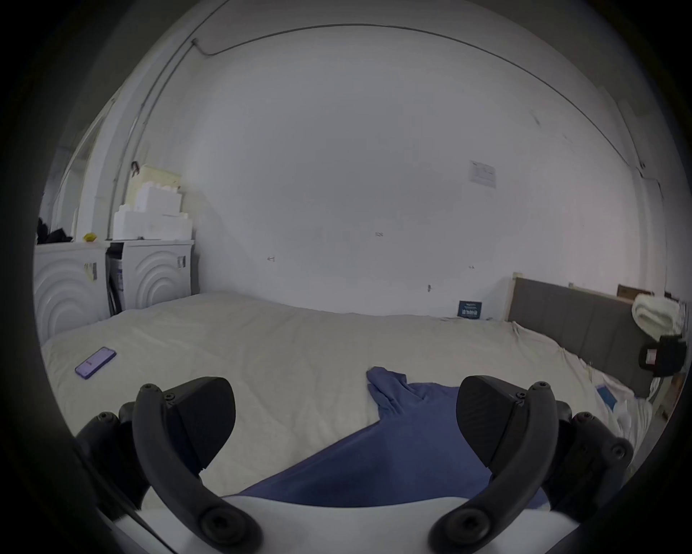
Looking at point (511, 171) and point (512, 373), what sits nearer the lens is point (512, 373).
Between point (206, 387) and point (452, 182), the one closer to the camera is point (206, 387).
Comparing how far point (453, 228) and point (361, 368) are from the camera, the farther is point (453, 228).
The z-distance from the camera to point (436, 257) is 44.7 in.
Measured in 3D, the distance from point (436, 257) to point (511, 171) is 35.9 in.
